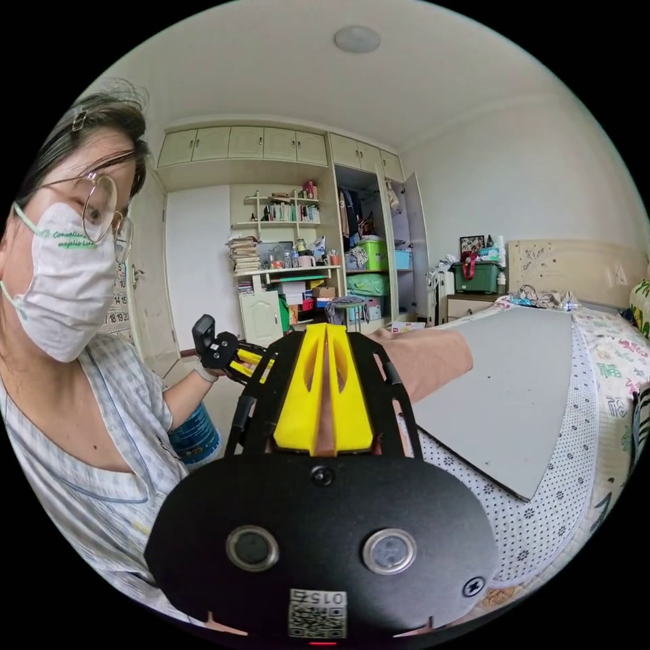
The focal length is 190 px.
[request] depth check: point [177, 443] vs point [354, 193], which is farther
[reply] Point [354, 193].
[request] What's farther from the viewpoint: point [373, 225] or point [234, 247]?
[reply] Point [373, 225].
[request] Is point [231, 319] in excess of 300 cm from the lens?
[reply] No.
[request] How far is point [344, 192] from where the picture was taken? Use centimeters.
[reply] About 211 cm.
